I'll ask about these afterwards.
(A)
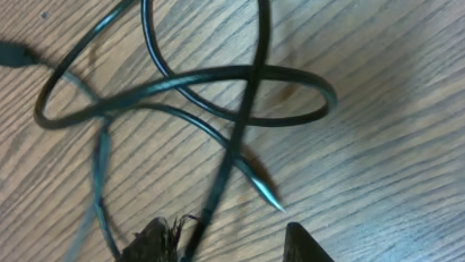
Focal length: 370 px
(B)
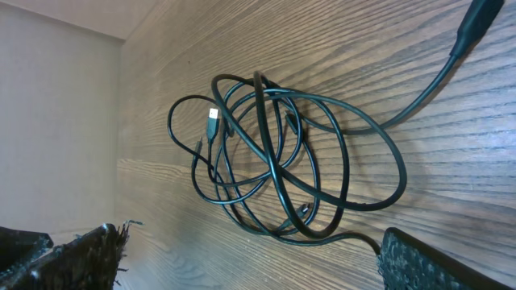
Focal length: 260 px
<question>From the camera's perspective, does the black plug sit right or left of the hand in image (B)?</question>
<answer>right</answer>
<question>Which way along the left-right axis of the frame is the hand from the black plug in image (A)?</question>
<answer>right</answer>
